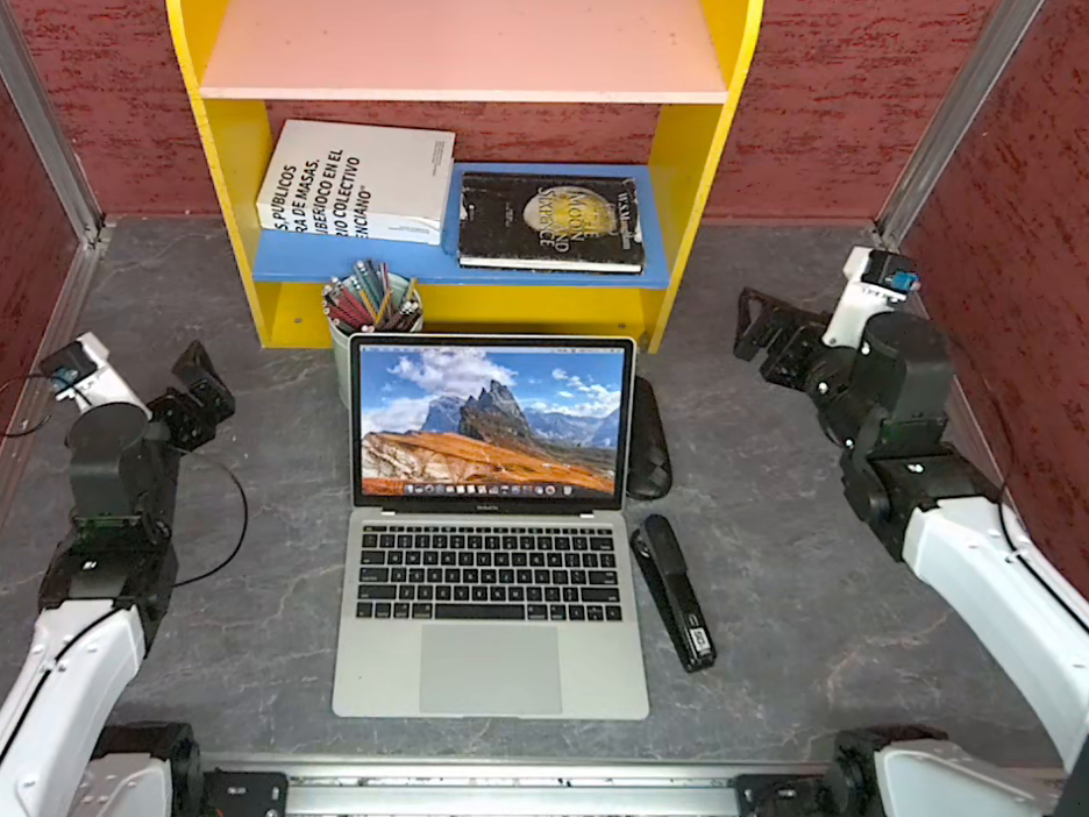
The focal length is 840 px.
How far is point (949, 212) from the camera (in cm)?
114.9
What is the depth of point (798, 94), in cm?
110.0
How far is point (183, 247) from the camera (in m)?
1.21
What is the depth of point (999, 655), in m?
0.51
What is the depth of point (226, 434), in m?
1.00
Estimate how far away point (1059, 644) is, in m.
0.47
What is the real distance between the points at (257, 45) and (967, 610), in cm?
75.0
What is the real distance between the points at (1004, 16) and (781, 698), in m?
0.81
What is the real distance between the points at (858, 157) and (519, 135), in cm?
48.3
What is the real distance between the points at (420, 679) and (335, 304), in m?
0.40
